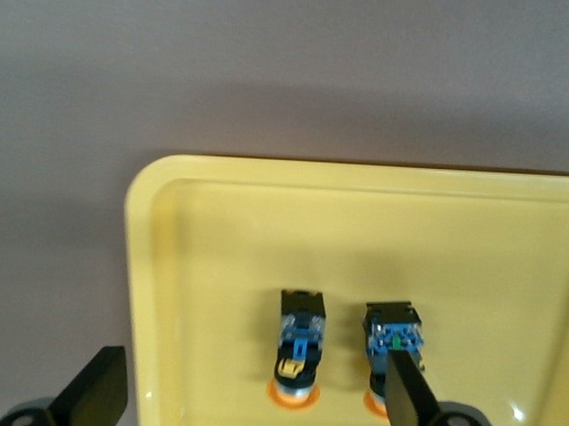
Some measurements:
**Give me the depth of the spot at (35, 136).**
around 27.9 centimeters

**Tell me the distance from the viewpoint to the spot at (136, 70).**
around 26.5 centimeters

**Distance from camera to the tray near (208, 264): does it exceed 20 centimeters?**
yes

